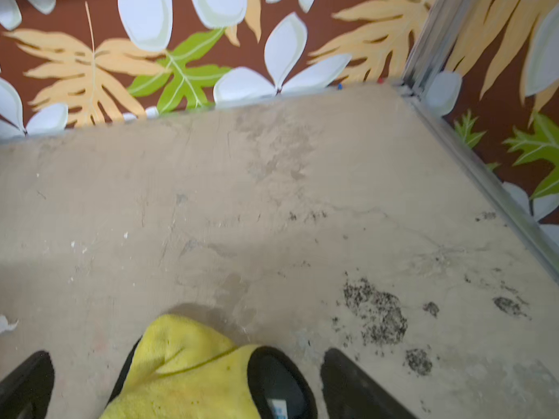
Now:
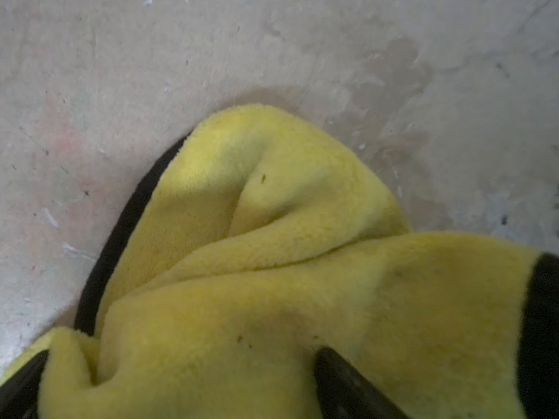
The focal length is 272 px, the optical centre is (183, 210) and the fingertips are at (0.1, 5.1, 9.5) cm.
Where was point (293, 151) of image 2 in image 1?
[178, 330]
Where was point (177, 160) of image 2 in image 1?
[140, 342]
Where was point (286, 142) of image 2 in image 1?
[175, 326]
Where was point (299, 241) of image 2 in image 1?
[184, 363]
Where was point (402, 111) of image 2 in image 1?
[240, 302]
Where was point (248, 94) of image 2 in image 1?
[172, 309]
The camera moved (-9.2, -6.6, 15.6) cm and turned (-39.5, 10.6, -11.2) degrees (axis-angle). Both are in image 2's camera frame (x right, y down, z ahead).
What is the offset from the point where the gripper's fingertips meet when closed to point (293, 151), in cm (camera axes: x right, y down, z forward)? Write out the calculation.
Match in image 1: (178, 330)
Lens distortion: small
Without the rotation = (178, 330) rotated by (39.5, -10.6, 11.2) degrees = (122, 126)
Disparity in x = 122 − 293 = -171 px
Pixels from centre = 122 − 183 = -61 px
Depth = (focal length × move right − pixels from centre × move ahead) ÷ disparity = (272 × (-9.2) − (-61) × 15.6) ÷ (-171) = (-2502.4 − (-951.6)) ÷ (-171) = -1550.8 ÷ (-171) = 9.1 cm
Right of the camera ≈ 3.7 cm
Down from the camera ≈ -1.8 cm
From the fingertips = (right, down, depth) − fingertips = (3.7, -1.8, 9.1) − (0.1, 5.1, 9.5) = (3.6, -6.9, -0.4) cm
Between the fingers? no
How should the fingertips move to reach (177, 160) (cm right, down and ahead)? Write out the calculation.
Match in image 1: (140, 342)
Lens distortion: small
Without the rotation = (140, 342) rotated by (39.5, -10.6, 11.2) degrees = (83, 130)
Disparity in x = 83 − 177 = -94 px
Pixels from centre = 83 − 183 = -100 px
Depth = (focal length × move right − pixels from centre × move ahead) ÷ disparity = (272 × (-9.2) − (-100) × 15.6) ÷ (-94) = (-2502.4 − (-1560)) ÷ (-94) = -942.4 ÷ (-94) = 10.0 cm
Right of the camera = (x − centre x) × depth ÷ focal length = (177 − 183) × 10.0 ÷ 272 = -0.2 cm
Down from the camera = (y − centre y) × depth ÷ focal length = (160 − 210) × 10.0 ÷ 272 = -1.8 cm
From the fingertips = (right, down, depth) − fingertips = (-0.2, -1.8, 10.0) − (0.1, 5.1, 9.5) = (-0.3, -6.9, 0.5) cm
Between the fingers? no
